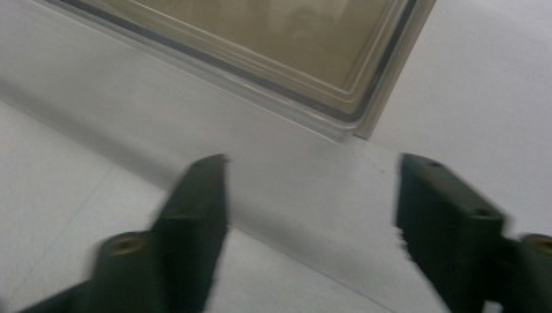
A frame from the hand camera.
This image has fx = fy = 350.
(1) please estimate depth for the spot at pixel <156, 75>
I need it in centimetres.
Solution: Somewhere near 19.0 centimeters.
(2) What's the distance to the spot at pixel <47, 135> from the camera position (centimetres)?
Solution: The depth is 17.5 centimeters.
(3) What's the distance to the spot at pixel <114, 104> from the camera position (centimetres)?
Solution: Estimated at 18.3 centimeters.
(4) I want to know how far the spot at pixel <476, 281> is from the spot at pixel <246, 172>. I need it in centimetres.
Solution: They're about 11.2 centimeters apart.
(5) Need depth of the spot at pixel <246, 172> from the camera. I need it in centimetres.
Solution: Approximately 16.7 centimeters.
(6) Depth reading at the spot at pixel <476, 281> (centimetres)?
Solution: Looks like 7.1 centimeters.
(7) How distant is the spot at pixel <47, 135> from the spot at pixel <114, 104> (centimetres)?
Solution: It comes to 3.5 centimeters.
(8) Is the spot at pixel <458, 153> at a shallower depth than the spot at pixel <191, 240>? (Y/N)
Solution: N
